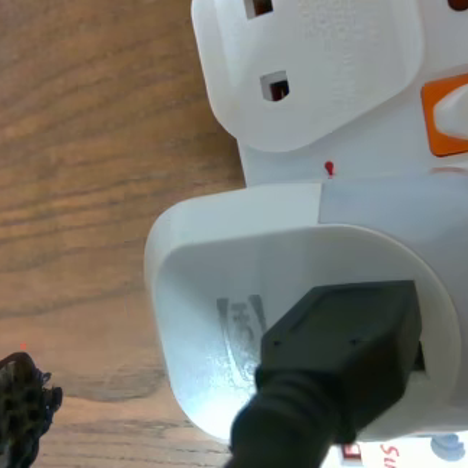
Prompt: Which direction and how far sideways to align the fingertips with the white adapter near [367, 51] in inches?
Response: right by 0.9 in

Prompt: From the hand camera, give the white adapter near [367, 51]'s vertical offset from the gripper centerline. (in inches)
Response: up by 2.4 in

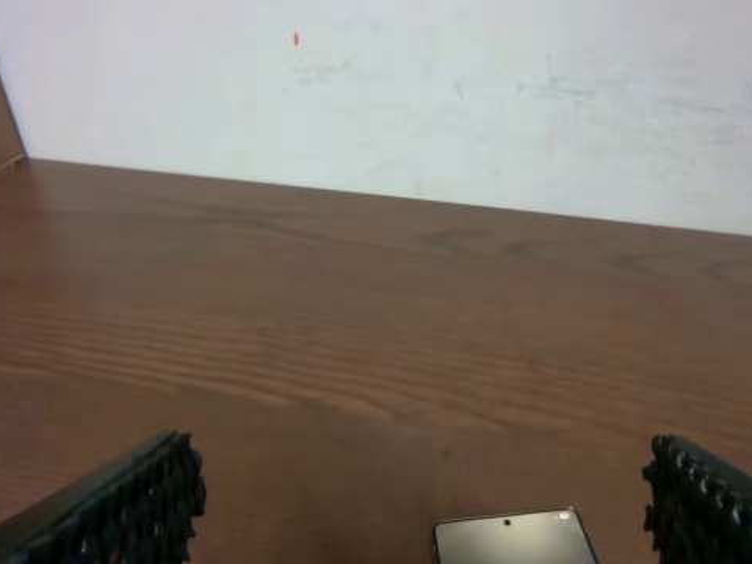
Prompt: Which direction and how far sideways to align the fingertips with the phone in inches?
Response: right by 2.1 in

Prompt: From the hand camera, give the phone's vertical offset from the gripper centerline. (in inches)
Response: down by 5.9 in

